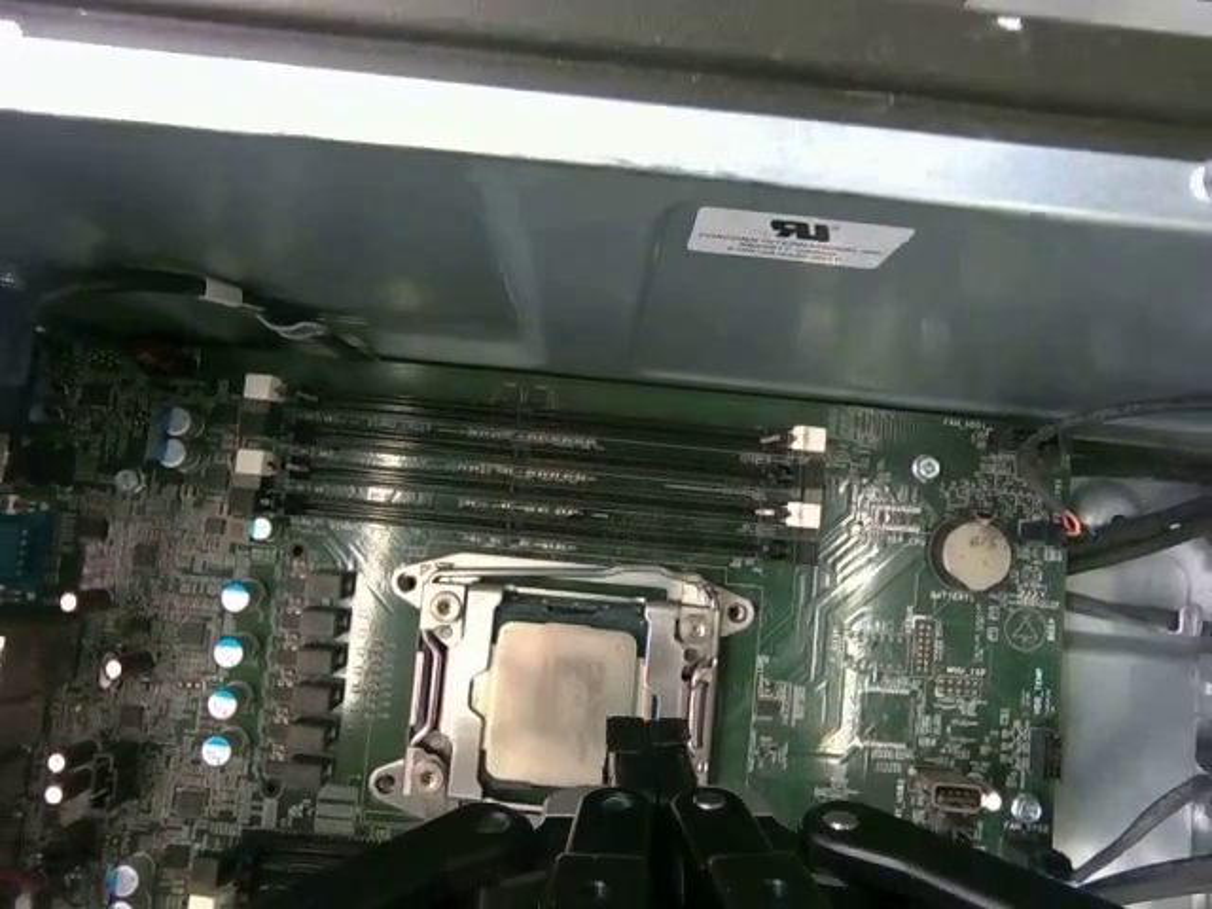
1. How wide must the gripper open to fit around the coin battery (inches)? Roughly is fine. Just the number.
1
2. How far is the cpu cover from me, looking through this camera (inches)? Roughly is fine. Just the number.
8
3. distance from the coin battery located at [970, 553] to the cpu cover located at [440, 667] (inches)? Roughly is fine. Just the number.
6
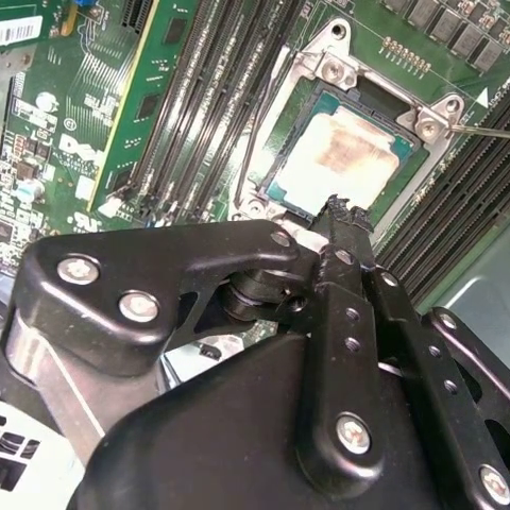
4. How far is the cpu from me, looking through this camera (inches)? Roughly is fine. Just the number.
7
